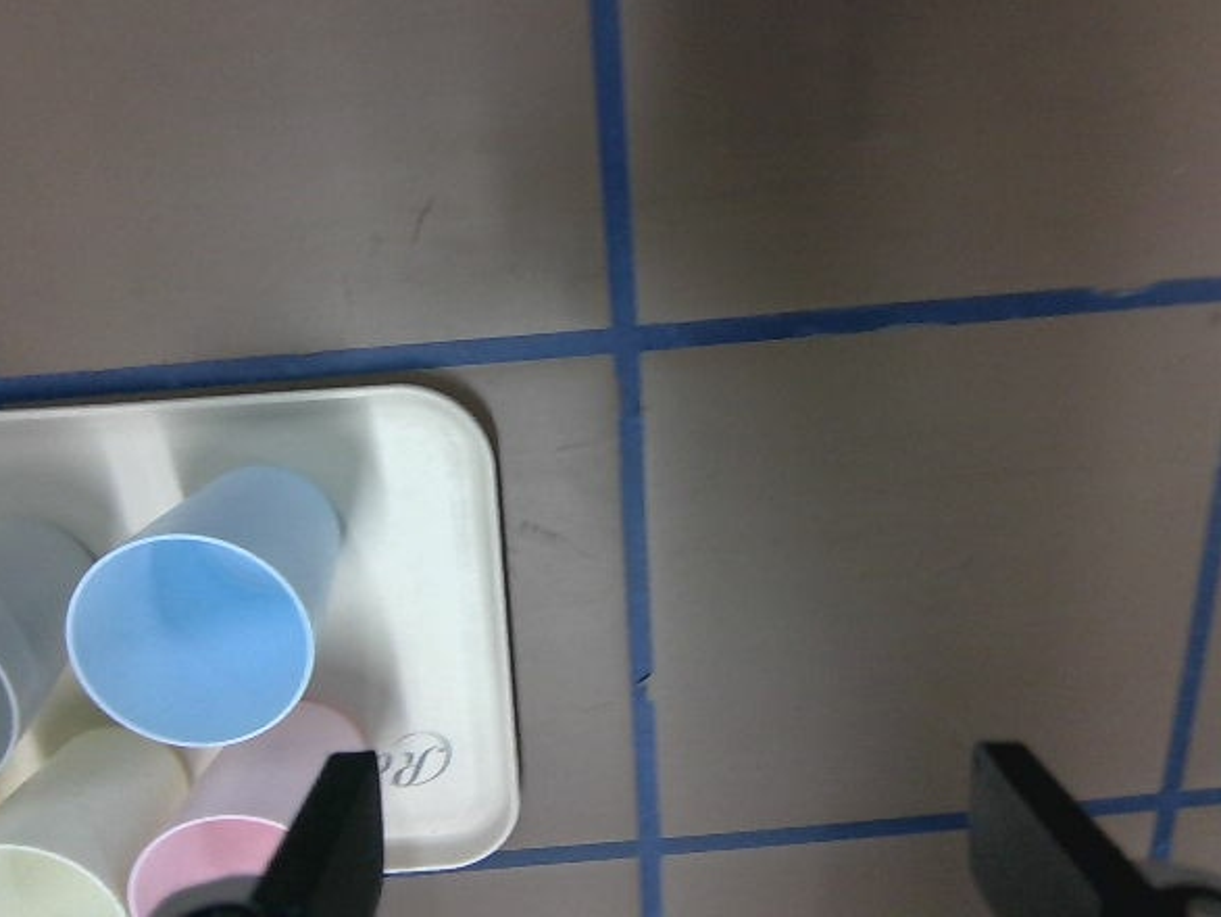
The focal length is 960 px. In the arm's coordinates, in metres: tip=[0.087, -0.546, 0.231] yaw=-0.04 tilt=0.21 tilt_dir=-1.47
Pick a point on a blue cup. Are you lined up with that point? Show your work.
Blue cup: pixel (205, 624)
Going straight down, the gripper lands at: (608, 382)
Gap right in the image ≈ -0.153 m
Gap up in the image ≈ -0.078 m
Image right, in the arm's axes = (cos(yaw), sin(yaw)) = (cos(-0.04), sin(-0.04)) = (0.999, -0.040)
Image up, in the arm's axes = (-sin(yaw), cos(yaw)) = (0.040, 0.999)
Move = gap right × image right + gap up × image up = -0.153 × (0.999, -0.040) + (-0.078) × (0.040, 0.999) = (-0.156, -0.072) m
Goal = tip + move = (0.087, -0.546) + (-0.156, -0.072) = (-0.069, -0.618) m
Distance to move = √((-0.156)² + (-0.072)²) = 0.172 m
Lined up (within 0.02 m)? 0.172 ≥ 0.02, so no
